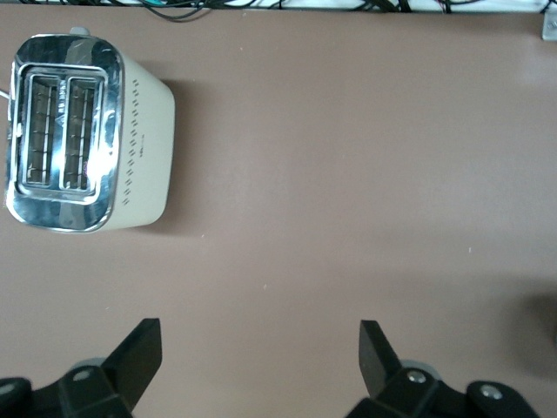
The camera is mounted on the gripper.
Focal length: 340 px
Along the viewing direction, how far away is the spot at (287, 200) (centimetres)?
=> 57.1 centimetres
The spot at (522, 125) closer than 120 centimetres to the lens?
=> Yes
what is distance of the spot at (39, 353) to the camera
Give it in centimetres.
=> 62.9 centimetres
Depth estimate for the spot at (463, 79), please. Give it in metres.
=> 0.536 metres
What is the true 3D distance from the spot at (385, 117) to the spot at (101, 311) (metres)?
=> 0.605 metres
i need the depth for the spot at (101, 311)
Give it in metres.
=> 0.614 metres
